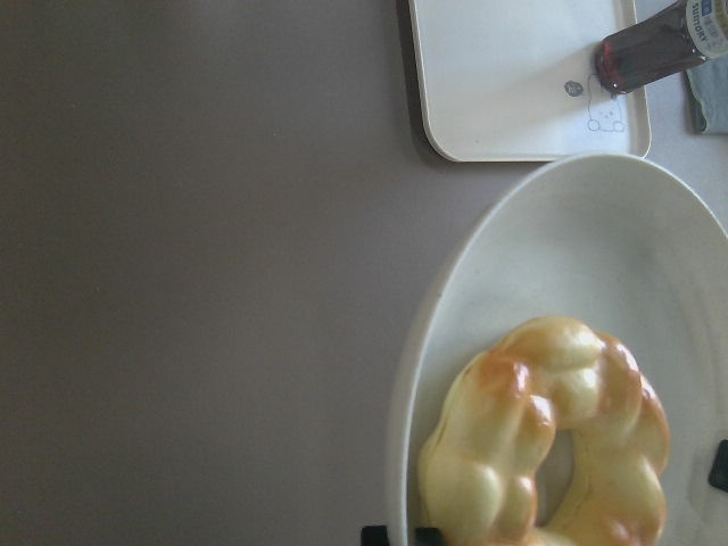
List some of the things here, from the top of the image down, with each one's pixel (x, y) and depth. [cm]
- dark glass bottle: [686, 34], 48.8 cm
- white tray: [498, 81], 50.5 cm
- gray cloth: [708, 83], 67.0 cm
- braided bread ring: [502, 414], 15.9 cm

